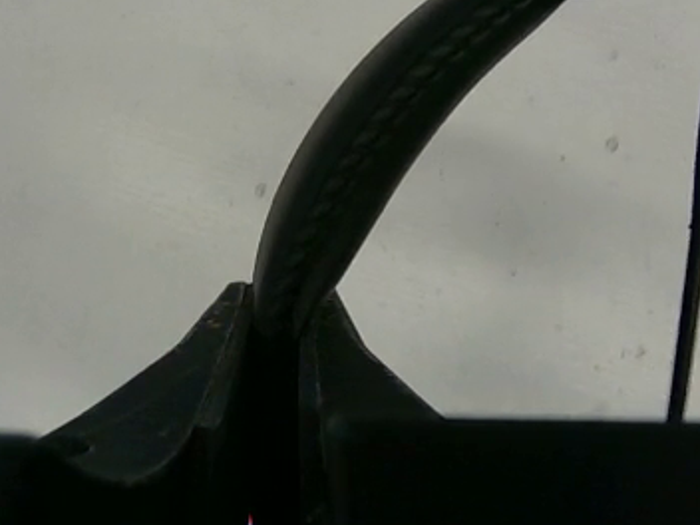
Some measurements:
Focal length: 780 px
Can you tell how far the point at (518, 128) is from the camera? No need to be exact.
~16 inches.
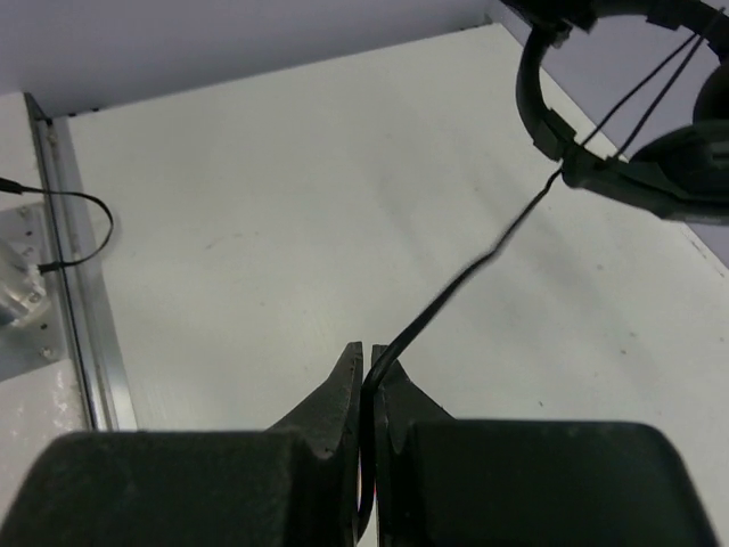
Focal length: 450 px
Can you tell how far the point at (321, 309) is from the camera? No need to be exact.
~19 inches.
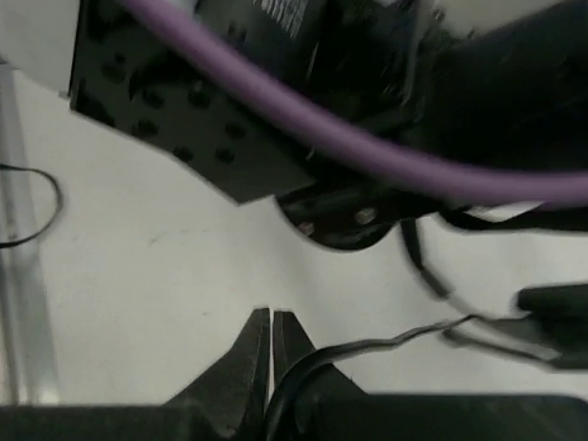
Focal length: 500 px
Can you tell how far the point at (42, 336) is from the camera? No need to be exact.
~18 inches.
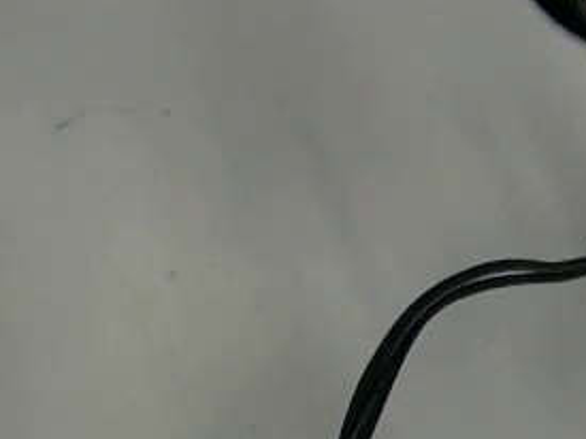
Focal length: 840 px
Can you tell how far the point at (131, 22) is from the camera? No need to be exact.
~19 inches.
